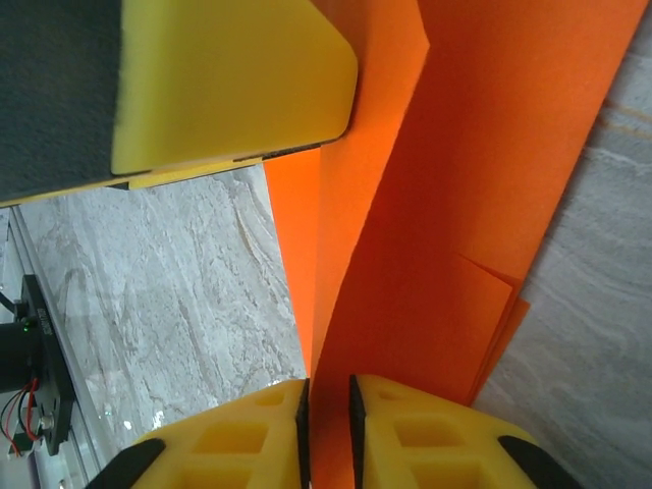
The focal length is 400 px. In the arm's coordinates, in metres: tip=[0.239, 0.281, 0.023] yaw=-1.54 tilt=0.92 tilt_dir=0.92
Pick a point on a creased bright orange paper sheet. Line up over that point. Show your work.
Creased bright orange paper sheet: at (481, 94)
Spot straight below the gripper: (331, 395)
Offset right in the picture ≈ 0.039 m
Offset up in the picture ≈ 0.061 m
Picture right, in the arm's axes = (cos(yaw), sin(yaw)) = (cos(-1.54), sin(-1.54)) = (0.031, -1.000)
Picture up, in the arm's axes = (-sin(yaw), cos(yaw)) = (1.000, 0.031)
Move = offset right × picture right + offset up × picture up = 0.039 × (0.031, -1.000) + 0.061 × (1.000, 0.031) = (0.062, -0.037) m
Goal = tip + move = (0.239, 0.281) + (0.062, -0.037) = (0.301, 0.244) m
Length of the move = √(0.062² + (-0.037)²) = 0.072 m
Lined up before moving (within 0.02 m)? 0.072 ≥ 0.02, so no
